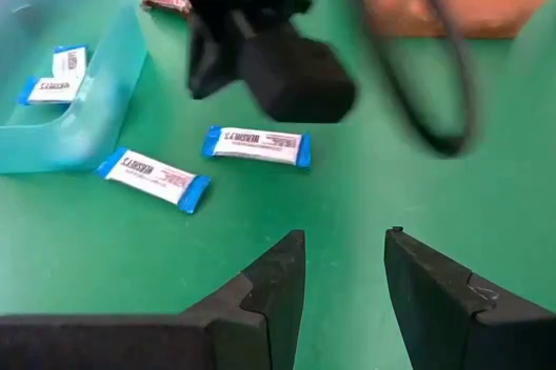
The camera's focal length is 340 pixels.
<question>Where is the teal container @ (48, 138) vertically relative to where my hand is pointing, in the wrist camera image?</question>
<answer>Up by 0.2 centimeters.</answer>
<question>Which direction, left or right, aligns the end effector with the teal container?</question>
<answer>Left.</answer>
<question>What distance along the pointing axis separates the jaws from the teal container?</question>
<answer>14.8 centimeters.</answer>
